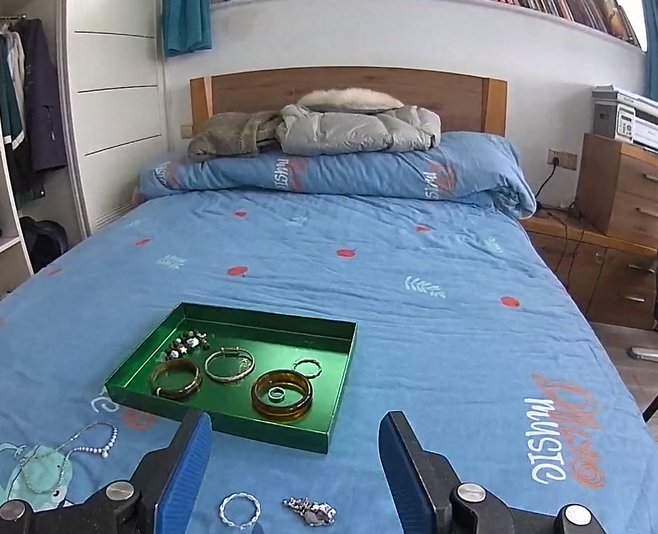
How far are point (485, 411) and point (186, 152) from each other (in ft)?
5.116

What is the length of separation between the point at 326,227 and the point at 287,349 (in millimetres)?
553

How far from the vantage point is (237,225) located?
1.071 meters

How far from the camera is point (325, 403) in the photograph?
17.73 inches

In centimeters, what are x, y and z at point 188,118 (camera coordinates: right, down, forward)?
(-75.8, -85.4, 192.8)

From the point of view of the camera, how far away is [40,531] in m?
0.049

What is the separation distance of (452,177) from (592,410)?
3.361 ft

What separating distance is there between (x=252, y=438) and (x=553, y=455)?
362mm

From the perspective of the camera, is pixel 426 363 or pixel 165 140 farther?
pixel 165 140

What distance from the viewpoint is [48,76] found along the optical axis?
111.8 centimetres

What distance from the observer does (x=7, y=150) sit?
1.039 metres

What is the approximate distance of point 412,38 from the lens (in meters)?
1.555

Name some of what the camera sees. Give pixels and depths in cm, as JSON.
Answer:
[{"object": "blue cartoon-print bedspread", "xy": [441, 280], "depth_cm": 78.0}]

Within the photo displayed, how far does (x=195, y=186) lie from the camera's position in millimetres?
1447

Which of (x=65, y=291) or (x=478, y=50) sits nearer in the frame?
(x=65, y=291)

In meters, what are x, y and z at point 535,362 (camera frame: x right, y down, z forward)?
(0.329, 0.139, 0.526)

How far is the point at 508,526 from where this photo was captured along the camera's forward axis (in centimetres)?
5.9

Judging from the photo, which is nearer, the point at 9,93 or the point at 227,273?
the point at 227,273
